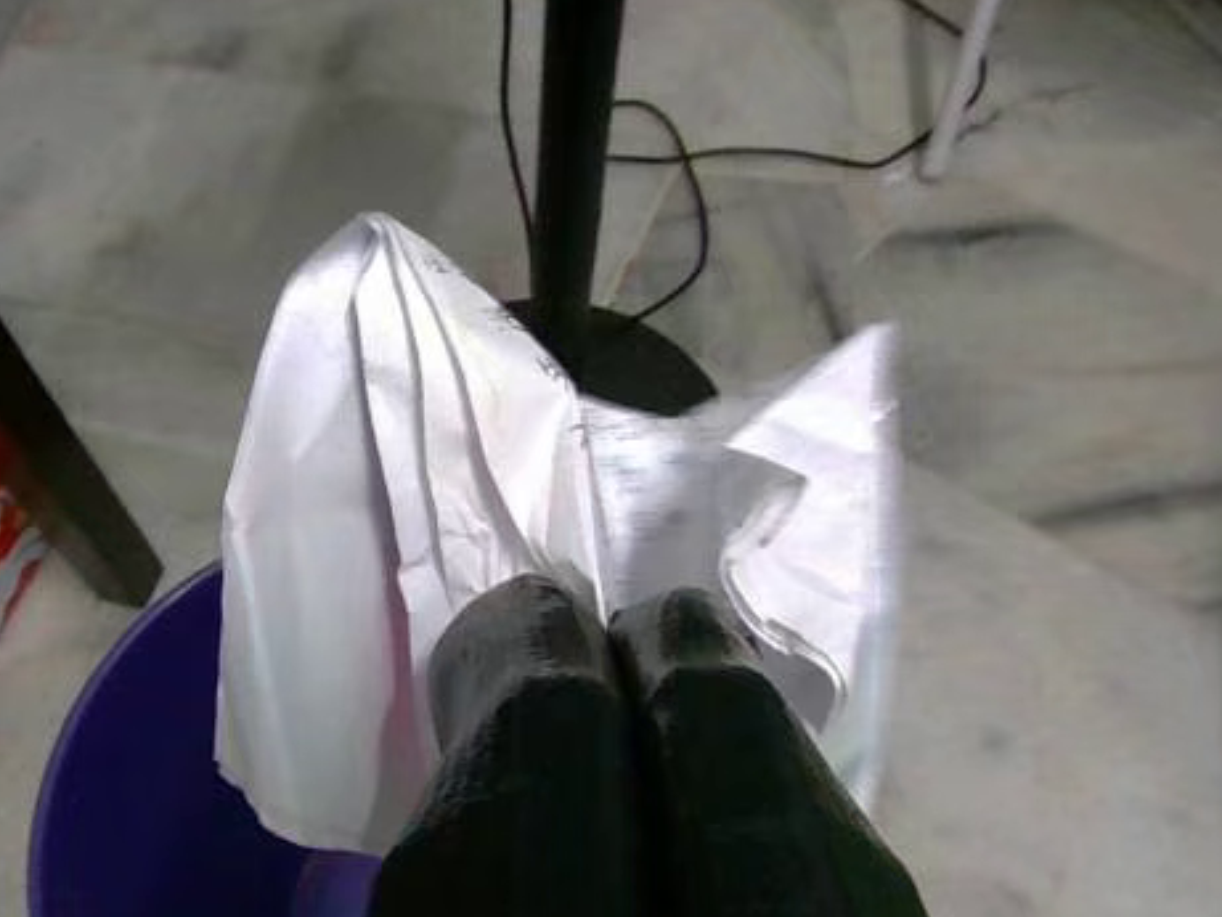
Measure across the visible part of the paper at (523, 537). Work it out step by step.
Real span ≈ 7.9 cm
Edges: (223, 530), (888, 547)
Apparent span = √((888 − 223)² + (547 − 530)²) = 665 px
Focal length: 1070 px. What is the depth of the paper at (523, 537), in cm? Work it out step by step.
Depth = focal length × real span / apparent span = 1070 × 7.9 / 665 = 12.7 cm
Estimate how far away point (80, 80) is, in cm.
97.9
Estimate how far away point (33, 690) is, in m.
0.759
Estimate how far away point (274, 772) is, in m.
0.124
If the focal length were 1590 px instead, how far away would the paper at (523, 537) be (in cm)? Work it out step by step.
Depth = focal length × real span / apparent span = 1590 × 7.9 / 665 = 18.9 cm
